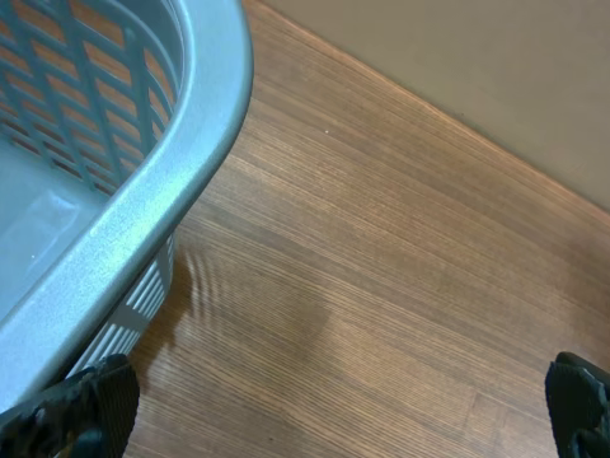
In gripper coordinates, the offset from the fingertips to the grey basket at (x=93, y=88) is 12.8 cm left, 4.5 cm up and 14.8 cm forward.
